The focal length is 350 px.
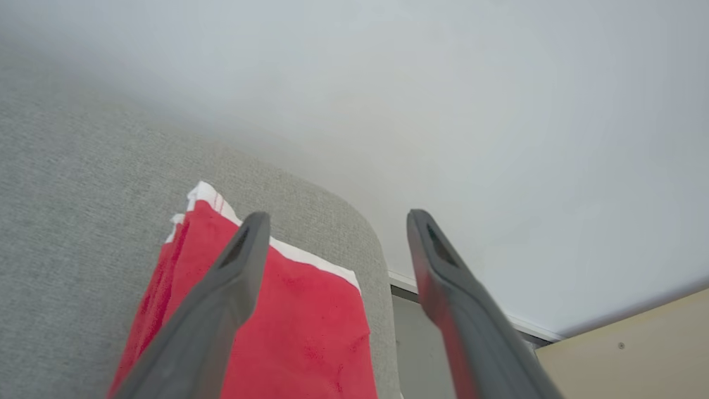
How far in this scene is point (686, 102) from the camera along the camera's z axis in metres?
0.446

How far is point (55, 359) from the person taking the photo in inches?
6.43

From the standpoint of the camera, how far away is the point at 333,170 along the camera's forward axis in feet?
1.740

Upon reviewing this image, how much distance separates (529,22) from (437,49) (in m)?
0.099

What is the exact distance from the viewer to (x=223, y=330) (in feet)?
0.242

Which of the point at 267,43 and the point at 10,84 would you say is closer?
the point at 10,84

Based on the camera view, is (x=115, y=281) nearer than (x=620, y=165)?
Yes

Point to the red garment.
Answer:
(300, 354)

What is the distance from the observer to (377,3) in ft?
1.128

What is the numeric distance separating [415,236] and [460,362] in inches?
1.41

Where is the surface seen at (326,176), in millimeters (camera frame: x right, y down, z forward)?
(-44, -35, 540)

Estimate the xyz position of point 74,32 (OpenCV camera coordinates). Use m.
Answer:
(-0.303, -0.180, 0.350)

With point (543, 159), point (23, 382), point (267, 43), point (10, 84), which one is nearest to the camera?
point (23, 382)

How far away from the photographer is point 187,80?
40.3 centimetres

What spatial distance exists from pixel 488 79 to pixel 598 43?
12.5 cm

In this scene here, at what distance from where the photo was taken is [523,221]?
0.634 metres

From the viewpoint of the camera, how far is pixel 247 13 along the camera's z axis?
345mm

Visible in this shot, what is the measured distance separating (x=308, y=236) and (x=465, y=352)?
0.857ft
